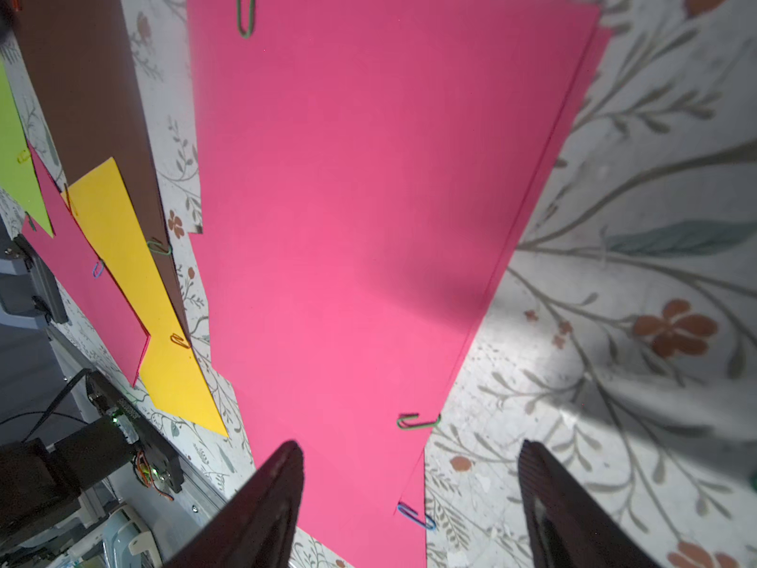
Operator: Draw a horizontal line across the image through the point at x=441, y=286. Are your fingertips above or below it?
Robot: Below.
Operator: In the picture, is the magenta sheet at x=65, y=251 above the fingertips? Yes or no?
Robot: Yes.
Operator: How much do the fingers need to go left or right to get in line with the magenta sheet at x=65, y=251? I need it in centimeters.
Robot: Left 35.5 centimeters.
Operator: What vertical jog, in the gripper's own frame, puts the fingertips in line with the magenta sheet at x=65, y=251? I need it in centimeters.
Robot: Down 3.2 centimeters.
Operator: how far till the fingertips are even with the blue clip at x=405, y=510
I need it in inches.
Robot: ~1.4 inches.
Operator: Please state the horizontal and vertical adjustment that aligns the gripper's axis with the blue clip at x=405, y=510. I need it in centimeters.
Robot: Left 0.6 centimeters, down 8.6 centimeters.
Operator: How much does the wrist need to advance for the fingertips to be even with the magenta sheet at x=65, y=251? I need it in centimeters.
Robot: ~23.2 centimeters.
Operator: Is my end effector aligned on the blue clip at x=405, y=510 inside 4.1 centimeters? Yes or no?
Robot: No.
